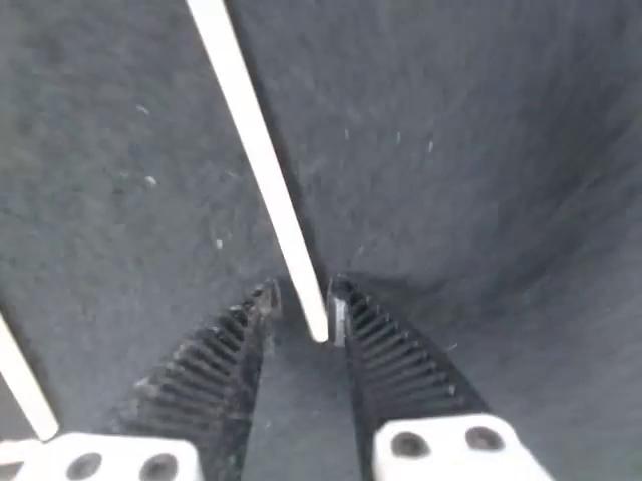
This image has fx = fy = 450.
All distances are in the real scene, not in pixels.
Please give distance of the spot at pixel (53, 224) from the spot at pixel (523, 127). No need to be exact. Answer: 0.12 m
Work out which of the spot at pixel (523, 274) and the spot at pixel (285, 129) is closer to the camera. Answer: the spot at pixel (285, 129)
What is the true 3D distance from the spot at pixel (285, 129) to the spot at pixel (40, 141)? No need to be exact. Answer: 0.06 m
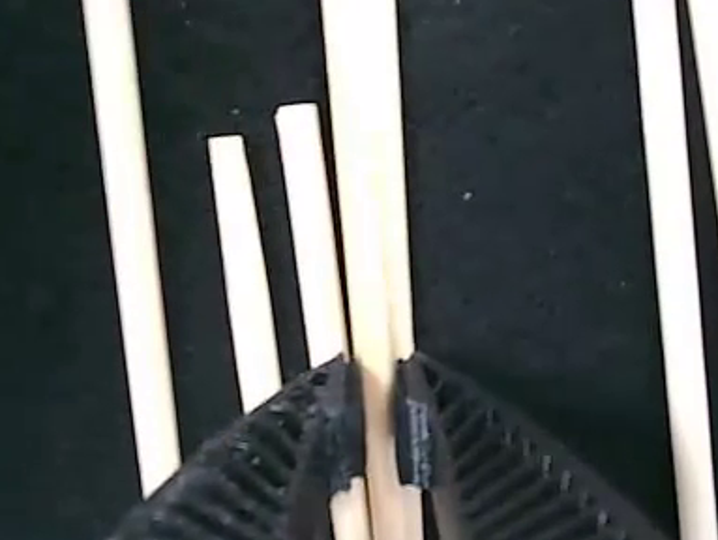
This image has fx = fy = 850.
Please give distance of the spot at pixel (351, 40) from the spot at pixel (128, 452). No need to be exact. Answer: 0.07 m
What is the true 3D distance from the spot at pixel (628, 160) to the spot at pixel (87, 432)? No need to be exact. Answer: 0.09 m
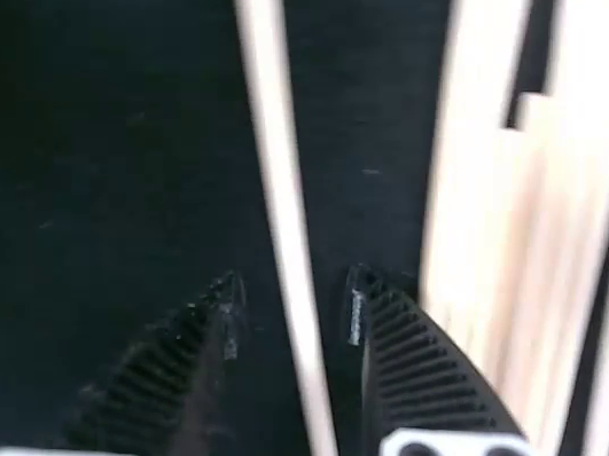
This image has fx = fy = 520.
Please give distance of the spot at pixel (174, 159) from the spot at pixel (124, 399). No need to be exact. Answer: 0.05 m
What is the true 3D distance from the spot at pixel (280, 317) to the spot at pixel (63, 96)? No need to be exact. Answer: 0.07 m
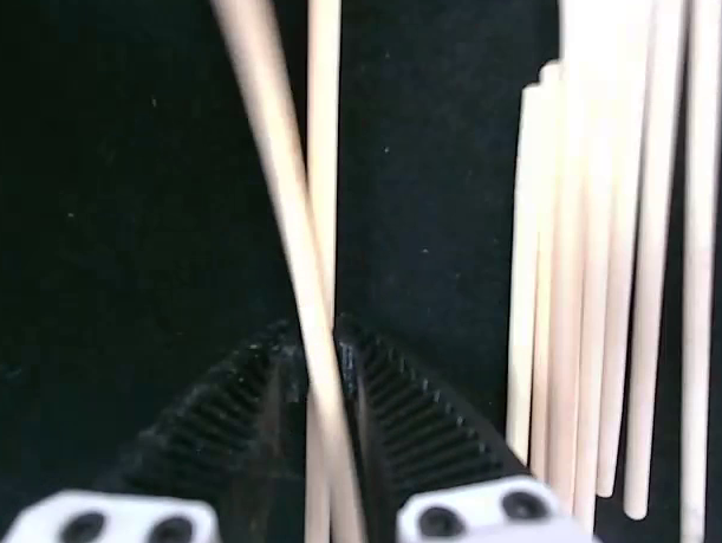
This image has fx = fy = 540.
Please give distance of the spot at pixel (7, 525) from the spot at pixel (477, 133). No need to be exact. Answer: 0.16 m
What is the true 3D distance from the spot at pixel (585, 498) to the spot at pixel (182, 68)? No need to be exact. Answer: 0.15 m
